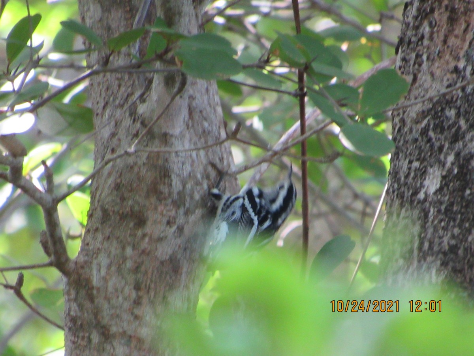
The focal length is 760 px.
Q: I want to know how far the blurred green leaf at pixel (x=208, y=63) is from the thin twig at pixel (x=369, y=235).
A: 9.4 inches.
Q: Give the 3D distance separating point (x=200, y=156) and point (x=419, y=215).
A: 11.3 inches.
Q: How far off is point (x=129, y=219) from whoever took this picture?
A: 31.8 inches.
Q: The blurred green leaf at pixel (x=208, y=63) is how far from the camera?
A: 26.4 inches.
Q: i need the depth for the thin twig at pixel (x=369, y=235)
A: 29.7 inches.
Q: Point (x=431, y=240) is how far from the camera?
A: 26.4 inches.
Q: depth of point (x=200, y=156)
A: 34.6 inches.
